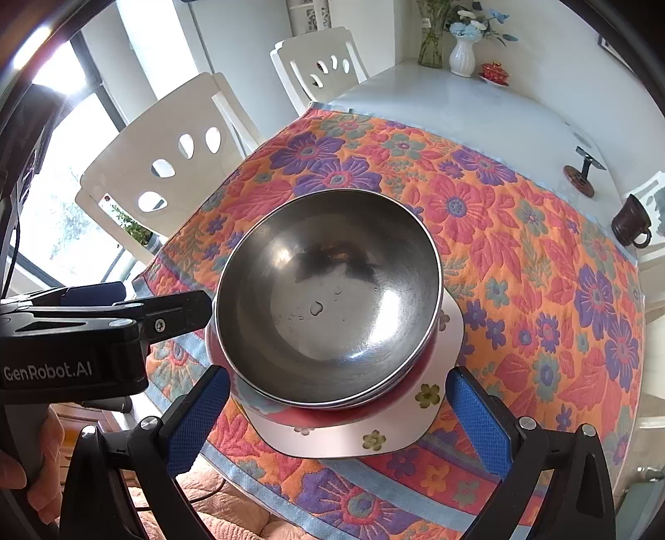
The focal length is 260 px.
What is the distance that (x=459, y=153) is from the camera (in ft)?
1.101

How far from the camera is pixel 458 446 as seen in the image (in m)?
0.179

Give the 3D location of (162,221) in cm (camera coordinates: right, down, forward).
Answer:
(-30.6, -13.0, 36.9)

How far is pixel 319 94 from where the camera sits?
51.7 cm

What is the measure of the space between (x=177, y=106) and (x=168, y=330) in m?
0.458

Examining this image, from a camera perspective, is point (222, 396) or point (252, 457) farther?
point (252, 457)

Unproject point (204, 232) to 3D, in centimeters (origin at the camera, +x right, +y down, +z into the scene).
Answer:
(-17.4, -8.3, 30.7)

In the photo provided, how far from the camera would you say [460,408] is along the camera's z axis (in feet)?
0.306

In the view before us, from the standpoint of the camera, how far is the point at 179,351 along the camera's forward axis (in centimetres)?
24.3

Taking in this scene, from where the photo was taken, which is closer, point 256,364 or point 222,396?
point 222,396

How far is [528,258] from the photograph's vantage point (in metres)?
0.247

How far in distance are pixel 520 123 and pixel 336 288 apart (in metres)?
0.680

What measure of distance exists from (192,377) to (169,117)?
42.6cm

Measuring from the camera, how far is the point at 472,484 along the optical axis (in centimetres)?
16.0

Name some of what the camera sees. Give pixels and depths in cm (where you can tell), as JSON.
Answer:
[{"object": "floral cloth", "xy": [520, 249], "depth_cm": 25.3}, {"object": "small stand", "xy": [578, 176]}, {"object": "white table", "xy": [457, 108], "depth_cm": 42.9}, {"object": "red lidded cup", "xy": [495, 75]}, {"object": "steel bowl", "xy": [328, 291], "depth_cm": 17.4}, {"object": "white floral plate", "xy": [416, 424], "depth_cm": 15.7}]

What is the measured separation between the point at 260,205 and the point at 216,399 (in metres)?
0.275

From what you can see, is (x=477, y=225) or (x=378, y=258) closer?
(x=378, y=258)

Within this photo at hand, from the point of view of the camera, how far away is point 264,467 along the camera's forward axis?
19.2cm
